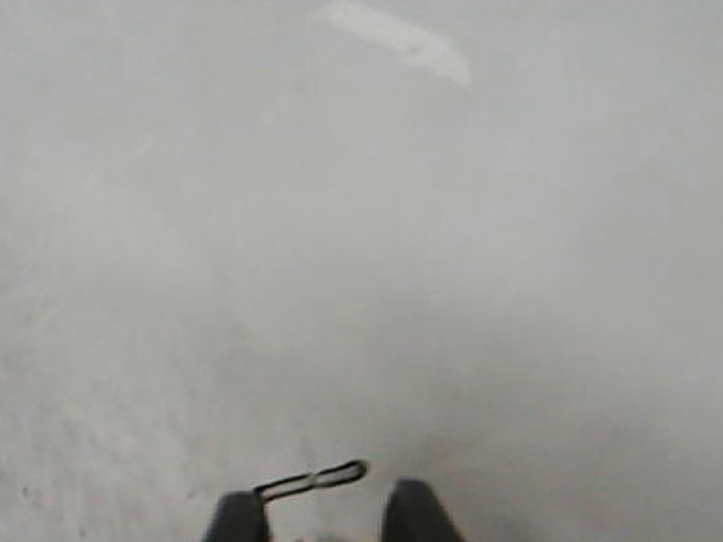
Question: Is point <500, 541> located more distant from the camera compared to point <55, 249>? Answer yes or no.
Answer: no

Question: Is point <492, 116> located more distant from the camera compared to point <247, 18>? Answer yes or no.
Answer: no

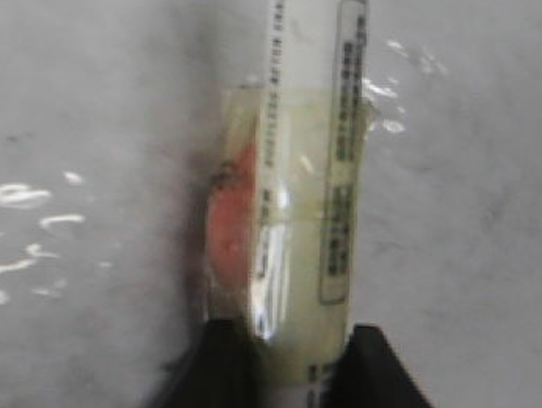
Question: Is point <353, 51> located more distant from the camera compared to point <154, 82>? Answer yes or no.
Answer: no

Question: Is point <502, 65> located more distant from the camera compared to point <296, 244>? Answer yes or no.
Answer: yes

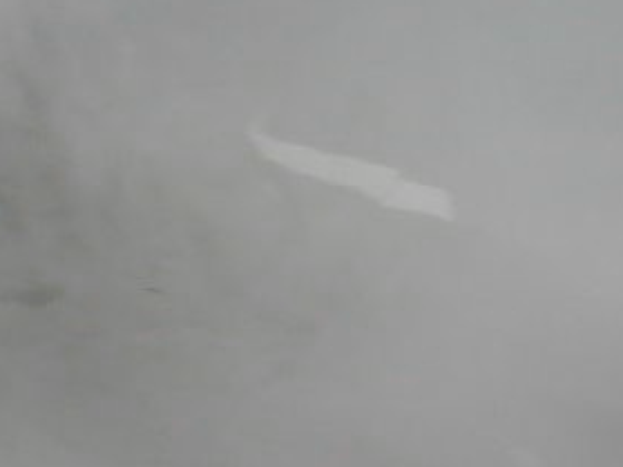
Question: Is point <119, 253> located more distant from the camera compared to point <295, 242>? Answer yes or no.
Answer: yes

Question: Is point <32, 448> located more distant from the camera compared to point <537, 249>? Answer yes or no.
Answer: yes

